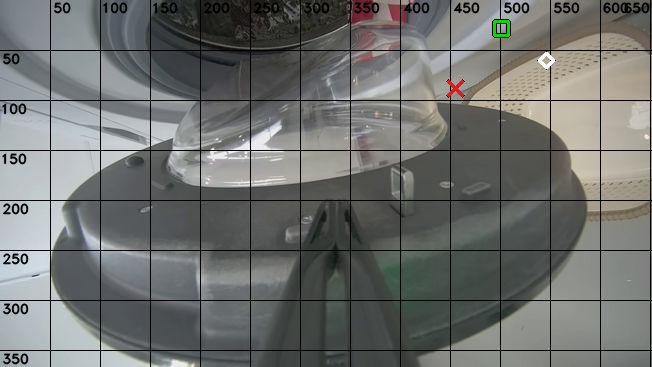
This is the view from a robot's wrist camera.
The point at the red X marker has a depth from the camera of 43 centimeters.
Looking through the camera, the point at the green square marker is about 27 centimeters away.
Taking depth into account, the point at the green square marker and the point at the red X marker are 17 centimeters apart.
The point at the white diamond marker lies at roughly 31 centimeters from the camera.
